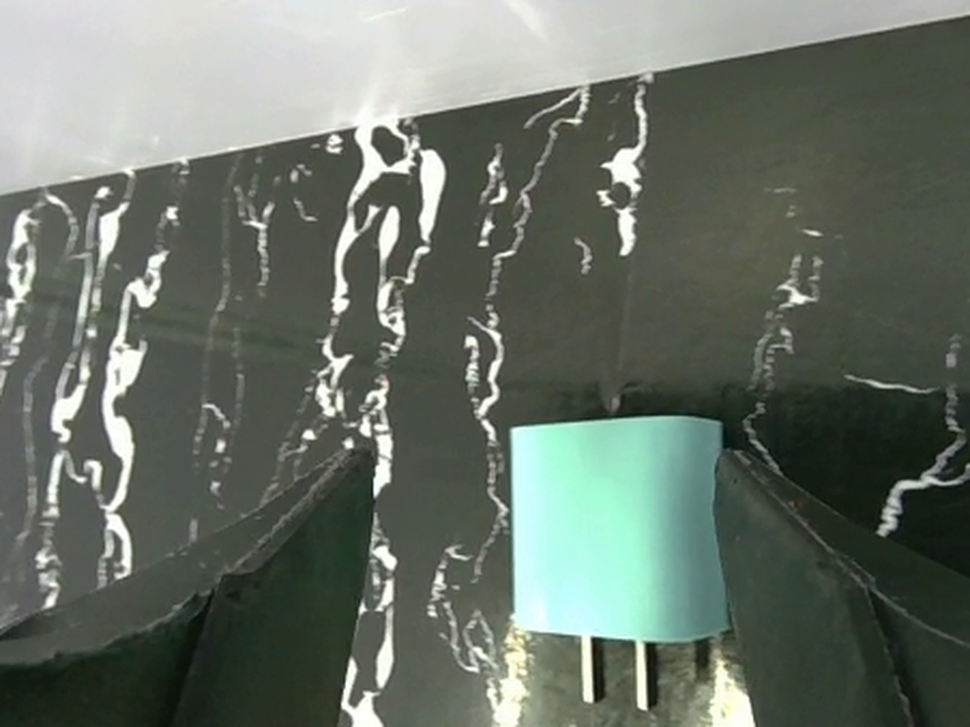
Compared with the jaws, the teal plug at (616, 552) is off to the right.
